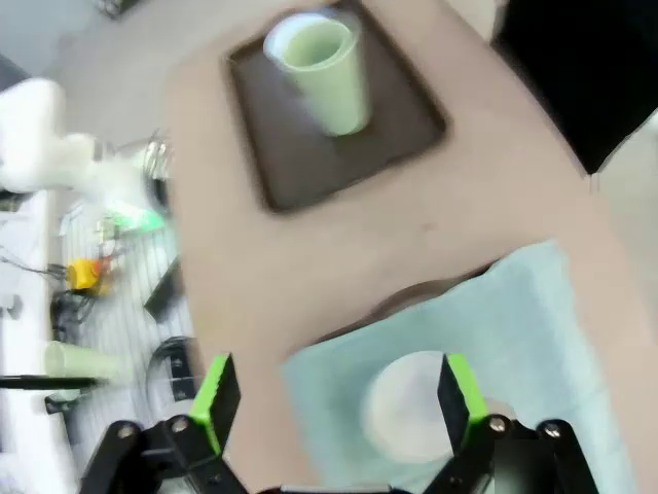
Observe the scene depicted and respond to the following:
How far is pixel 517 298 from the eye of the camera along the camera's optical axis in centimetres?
39.0

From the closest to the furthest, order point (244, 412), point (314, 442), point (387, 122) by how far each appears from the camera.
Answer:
point (314, 442) → point (244, 412) → point (387, 122)

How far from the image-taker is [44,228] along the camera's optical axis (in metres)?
0.826

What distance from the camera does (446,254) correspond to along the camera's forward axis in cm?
44.7

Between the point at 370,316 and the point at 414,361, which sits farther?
the point at 370,316

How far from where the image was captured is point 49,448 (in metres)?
0.630

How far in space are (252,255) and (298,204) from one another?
0.319 feet

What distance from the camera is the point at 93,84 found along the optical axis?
2.300m

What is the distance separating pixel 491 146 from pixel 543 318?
240 millimetres

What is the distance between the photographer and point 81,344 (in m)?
0.740

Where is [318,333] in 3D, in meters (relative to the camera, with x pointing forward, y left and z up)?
(0.463, 0.019, -0.097)

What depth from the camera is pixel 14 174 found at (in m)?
0.455

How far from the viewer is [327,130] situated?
53.1 centimetres

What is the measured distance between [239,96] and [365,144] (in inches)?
9.97

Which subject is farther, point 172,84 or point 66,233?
point 66,233

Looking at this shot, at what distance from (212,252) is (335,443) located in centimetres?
32.0

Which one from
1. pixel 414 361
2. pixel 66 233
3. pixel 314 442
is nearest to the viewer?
pixel 414 361

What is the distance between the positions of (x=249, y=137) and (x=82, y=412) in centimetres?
74.0

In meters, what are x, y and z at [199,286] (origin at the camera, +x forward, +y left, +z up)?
(0.527, 0.197, -0.044)

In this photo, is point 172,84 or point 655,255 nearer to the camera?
point 172,84

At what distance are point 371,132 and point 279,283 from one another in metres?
0.250

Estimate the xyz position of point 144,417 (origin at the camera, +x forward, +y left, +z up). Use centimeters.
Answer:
(64.7, 38.7, -32.9)

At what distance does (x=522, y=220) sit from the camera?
430 mm
